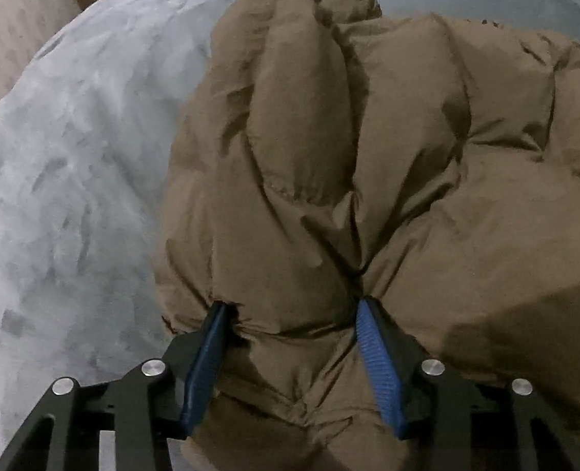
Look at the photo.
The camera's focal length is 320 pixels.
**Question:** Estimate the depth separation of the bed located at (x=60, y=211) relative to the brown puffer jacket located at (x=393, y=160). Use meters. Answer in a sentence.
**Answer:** Seen from the camera, the bed located at (x=60, y=211) lies further off than the brown puffer jacket located at (x=393, y=160) by about 0.09 m.

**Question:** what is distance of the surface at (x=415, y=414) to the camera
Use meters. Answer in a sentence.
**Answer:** The range from the camera to the surface at (x=415, y=414) is 0.06 m.

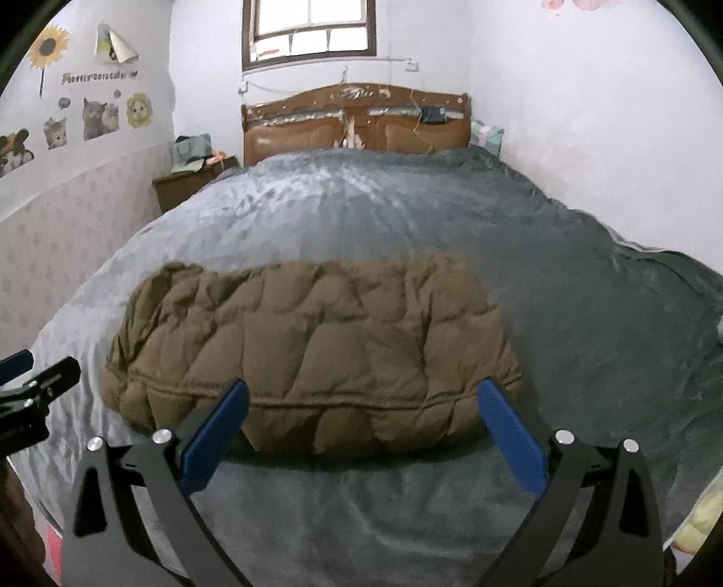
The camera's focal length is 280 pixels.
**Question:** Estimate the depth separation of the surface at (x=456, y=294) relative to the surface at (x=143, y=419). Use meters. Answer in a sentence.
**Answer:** Seen from the camera, the surface at (x=456, y=294) lies further off than the surface at (x=143, y=419) by about 0.12 m.

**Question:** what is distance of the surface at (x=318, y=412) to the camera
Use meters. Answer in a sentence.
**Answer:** The range from the camera to the surface at (x=318, y=412) is 0.22 m.

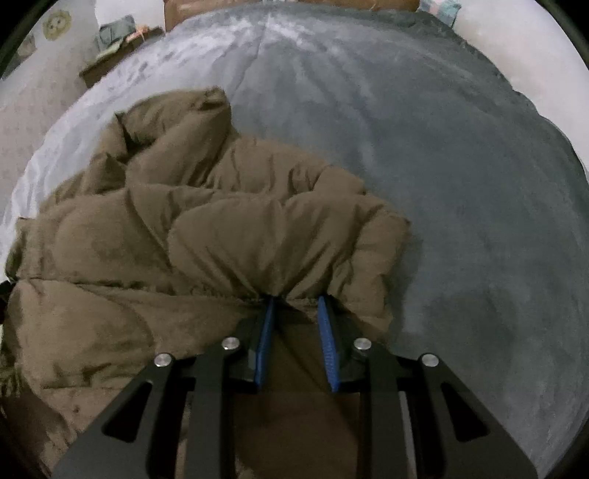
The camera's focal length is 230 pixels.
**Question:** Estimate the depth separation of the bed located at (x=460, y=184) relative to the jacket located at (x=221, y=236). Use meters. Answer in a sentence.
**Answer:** Seen from the camera, the bed located at (x=460, y=184) lies further off than the jacket located at (x=221, y=236) by about 0.07 m.

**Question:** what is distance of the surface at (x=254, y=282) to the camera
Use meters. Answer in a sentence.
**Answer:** The range from the camera to the surface at (x=254, y=282) is 0.11 m.

